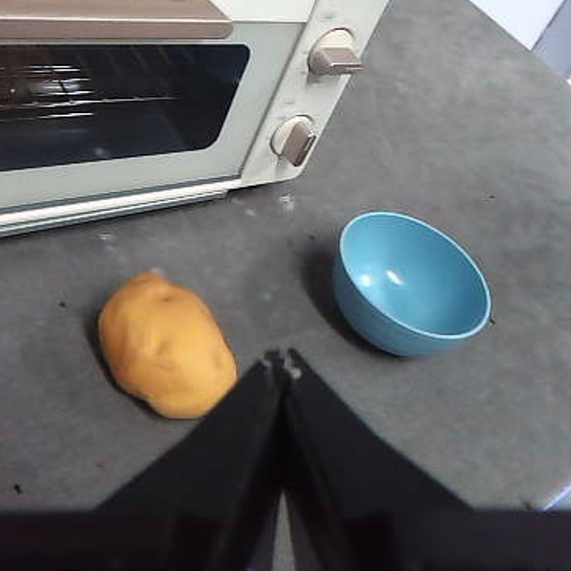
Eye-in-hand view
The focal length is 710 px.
**If a pan meant to centre the potato at (167, 343) went the wrong way, which edge of the view would the potato at (167, 343) drift toward, left or right? Return JSON.**
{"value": "left"}

**To bring the potato at (167, 343) to the middle of the view, should the image content be dragged right or left? Return JSON.**
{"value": "right"}

